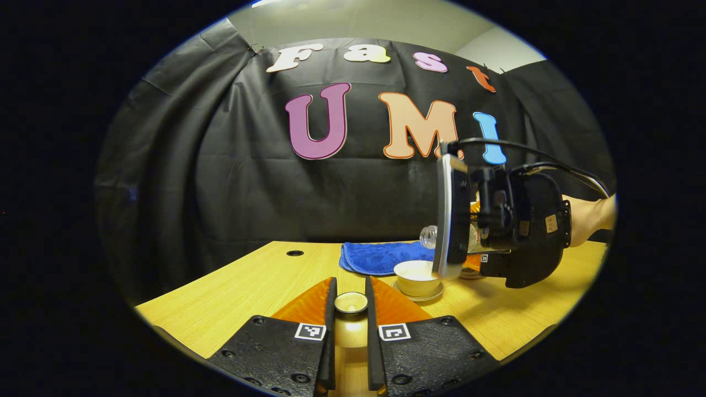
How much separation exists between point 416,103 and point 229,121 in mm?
771

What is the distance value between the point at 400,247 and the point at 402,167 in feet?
1.06

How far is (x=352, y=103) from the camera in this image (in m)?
0.58

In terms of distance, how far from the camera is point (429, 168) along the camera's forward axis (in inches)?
23.32

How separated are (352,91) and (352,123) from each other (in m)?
0.18

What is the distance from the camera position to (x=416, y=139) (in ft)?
1.89

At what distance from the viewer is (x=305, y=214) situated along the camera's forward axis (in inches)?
24.28

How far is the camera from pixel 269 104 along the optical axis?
0.58 metres

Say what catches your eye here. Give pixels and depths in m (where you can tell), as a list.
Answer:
- open teacup [417,277]: 0.224 m
- bench [248,286]: 0.254 m
- teacup lid [351,304]
- folded blue towel [375,257]: 0.394 m
- water bottle [429,236]

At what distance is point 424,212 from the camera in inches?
24.13

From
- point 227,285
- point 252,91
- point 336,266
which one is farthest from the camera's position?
point 252,91

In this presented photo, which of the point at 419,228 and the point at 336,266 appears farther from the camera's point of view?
the point at 419,228

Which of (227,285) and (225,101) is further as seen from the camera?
(225,101)

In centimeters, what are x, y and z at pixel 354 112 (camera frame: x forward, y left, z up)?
(58.1, -1.3, 38.2)

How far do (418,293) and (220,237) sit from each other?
67.2 cm

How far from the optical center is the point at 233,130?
0.54 meters

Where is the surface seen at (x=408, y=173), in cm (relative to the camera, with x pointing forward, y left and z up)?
(59.7, -20.3, 11.7)

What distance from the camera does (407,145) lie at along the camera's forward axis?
577mm
